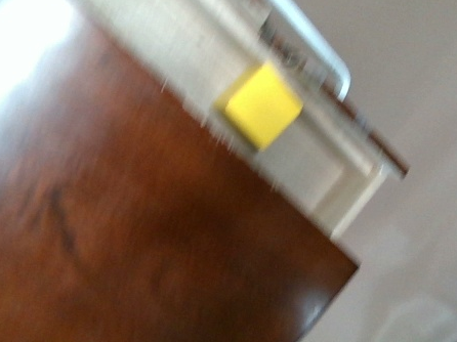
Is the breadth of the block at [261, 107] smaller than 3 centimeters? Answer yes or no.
no

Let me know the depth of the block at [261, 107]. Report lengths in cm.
32.8 centimeters

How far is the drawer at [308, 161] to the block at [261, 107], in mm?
100 millimeters

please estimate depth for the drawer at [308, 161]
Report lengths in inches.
15.9 inches

